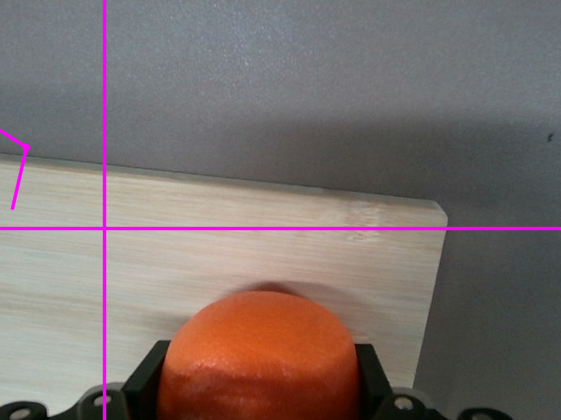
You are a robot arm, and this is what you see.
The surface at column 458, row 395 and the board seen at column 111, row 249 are 17.0 centimetres apart.
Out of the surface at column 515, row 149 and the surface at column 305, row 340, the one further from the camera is the surface at column 515, row 149.
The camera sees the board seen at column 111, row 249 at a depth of 17.0 centimetres.
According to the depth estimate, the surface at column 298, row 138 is 16.1 centimetres from the camera.
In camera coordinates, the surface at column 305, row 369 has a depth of 11.9 centimetres.
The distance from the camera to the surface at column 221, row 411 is 11.5 centimetres.
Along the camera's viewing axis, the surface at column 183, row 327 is 13.9 centimetres out.
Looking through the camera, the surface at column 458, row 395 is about 18.4 centimetres away.
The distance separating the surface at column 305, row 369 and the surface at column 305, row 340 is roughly 1.0 centimetres.
